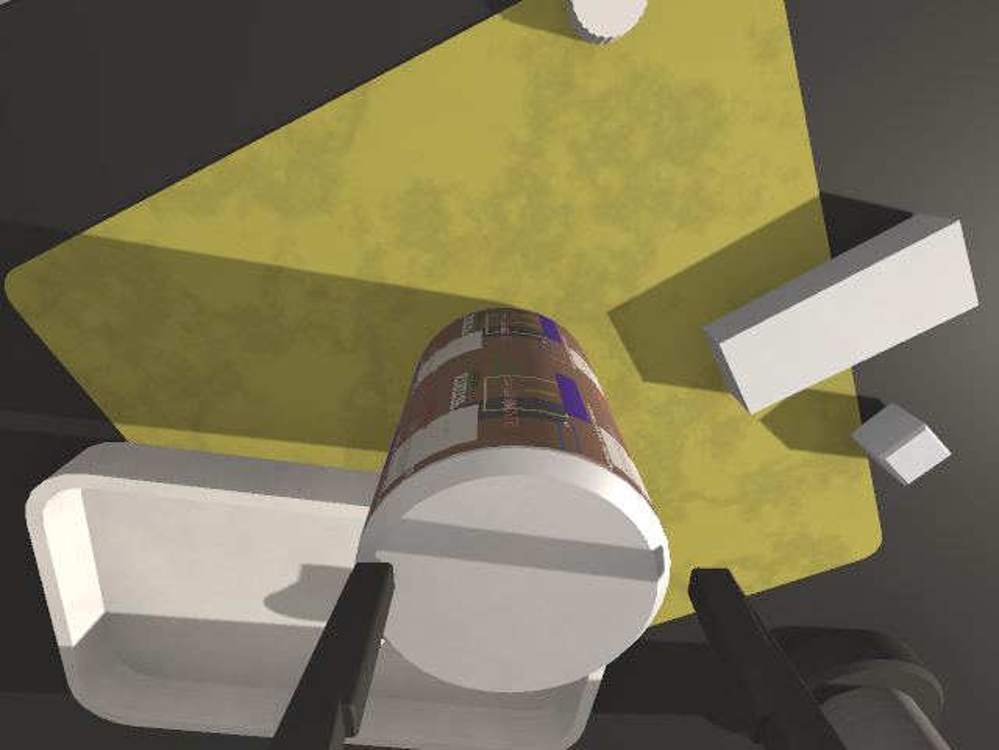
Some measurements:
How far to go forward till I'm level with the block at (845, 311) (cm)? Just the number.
10
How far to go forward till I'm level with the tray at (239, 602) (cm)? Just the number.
11
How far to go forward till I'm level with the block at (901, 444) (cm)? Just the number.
9
